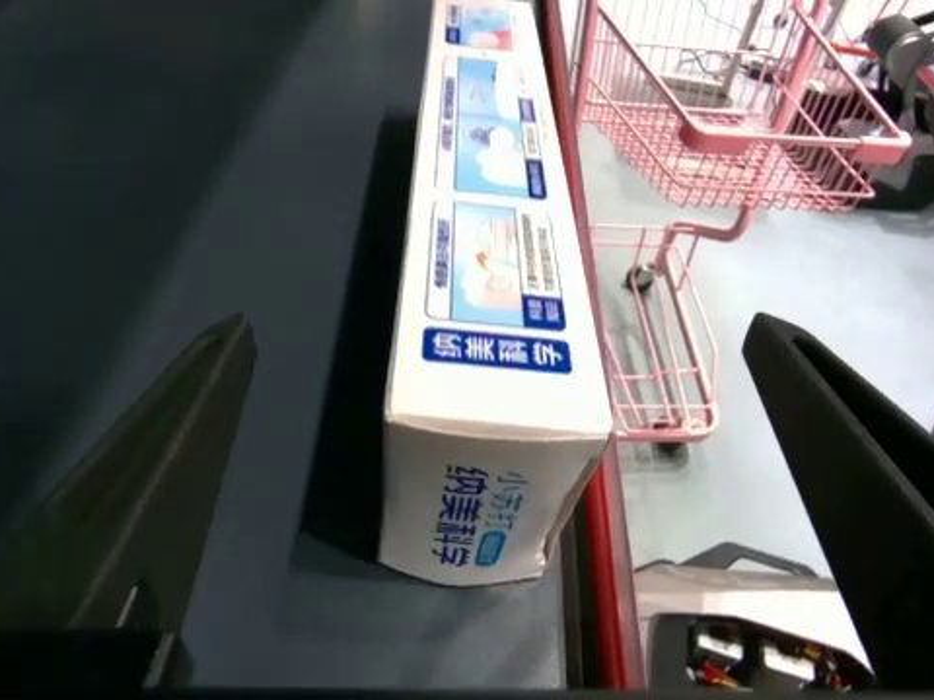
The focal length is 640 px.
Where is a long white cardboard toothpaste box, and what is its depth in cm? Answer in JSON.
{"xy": [499, 420], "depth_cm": 11.1}
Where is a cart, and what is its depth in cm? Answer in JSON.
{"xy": [736, 76], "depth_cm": 236.3}
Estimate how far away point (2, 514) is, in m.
0.154
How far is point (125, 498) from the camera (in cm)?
7.9
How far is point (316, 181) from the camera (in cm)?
27.1
